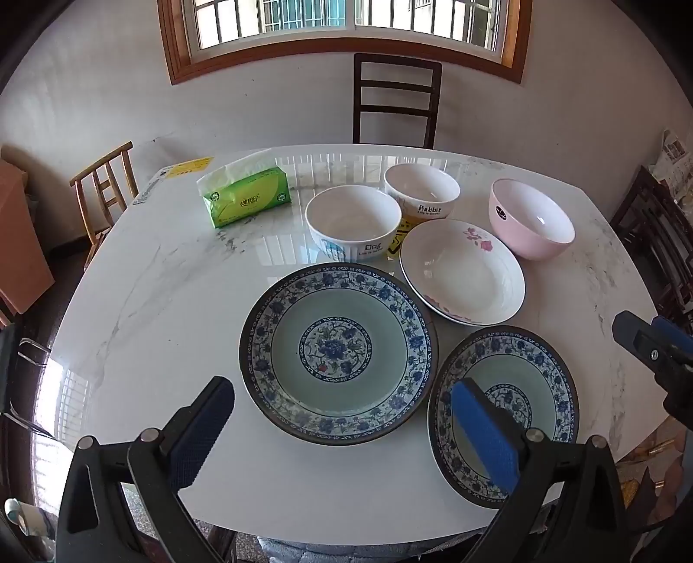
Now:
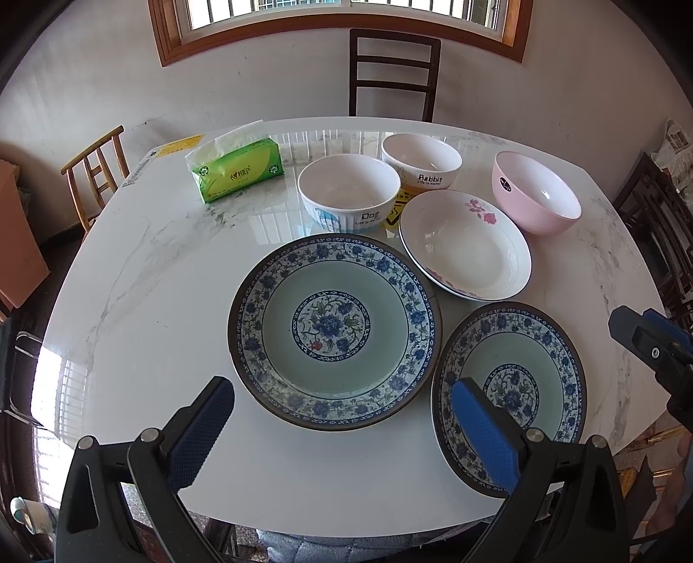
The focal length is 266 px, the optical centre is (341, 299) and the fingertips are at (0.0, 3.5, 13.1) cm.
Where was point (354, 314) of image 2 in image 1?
[357, 339]
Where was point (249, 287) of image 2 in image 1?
[259, 312]
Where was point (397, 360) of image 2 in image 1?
[396, 382]
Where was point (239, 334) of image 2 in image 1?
[250, 355]
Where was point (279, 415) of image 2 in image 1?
[286, 431]
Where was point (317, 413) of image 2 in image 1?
[322, 429]
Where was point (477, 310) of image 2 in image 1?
[472, 334]
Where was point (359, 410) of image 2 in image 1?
[361, 427]
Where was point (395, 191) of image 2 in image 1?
[396, 222]
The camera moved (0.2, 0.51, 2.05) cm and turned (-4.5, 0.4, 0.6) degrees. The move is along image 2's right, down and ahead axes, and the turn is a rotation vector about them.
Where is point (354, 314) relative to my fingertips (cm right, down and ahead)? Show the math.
In image 1: (357, 339)
Lens distortion: small
With the camera's turn undone = (357, 339) rotated by (4.5, -0.4, -0.6) degrees = (355, 318)
Shift in y = 318 - 314 = 4 px, too small to triangulate
Depth by eye ≈ 25.7 cm
Right of the camera = (x - centre x) * depth / focal length = (354 - 341) * 25.7 / 266 = 1.3 cm
Down from the camera = (y - centre y) * depth / focal length = (314 - 299) * 25.7 / 266 = 1.4 cm
Offset = (right, down, depth) - fingertips = (1.3, 1.4, 25.7) - (0.0, 3.5, 13.1) = (1.3, -2.1, 12.6) cm
Would closing now pinch that exact spot? no
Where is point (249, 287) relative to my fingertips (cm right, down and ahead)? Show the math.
In image 1: (259, 312)
Lens distortion: small
With the camera's turn undone = (259, 312) rotated by (4.5, -0.4, -0.6) degrees = (257, 292)
Shift in x = 257 - 249 = 8 px, too small to triangulate
Depth by eye ≈ 25.6 cm
Right of the camera ≈ -9.3 cm
Down from the camera ≈ -1.2 cm
Offset = (right, down, depth) - fingertips = (-9.3, -1.2, 25.6) - (0.0, 3.5, 13.1) = (-9.3, -4.7, 12.5) cm
Would closing now pinch that exact spot? no
